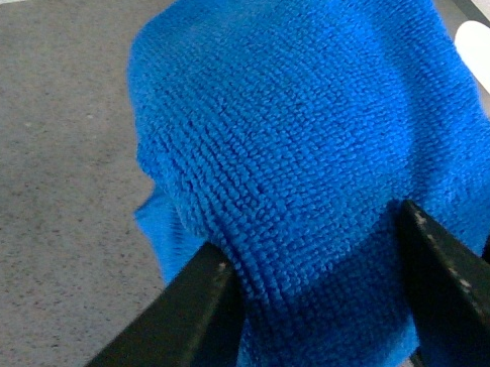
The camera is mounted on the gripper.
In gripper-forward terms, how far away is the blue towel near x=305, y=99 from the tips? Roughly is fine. 1 cm.
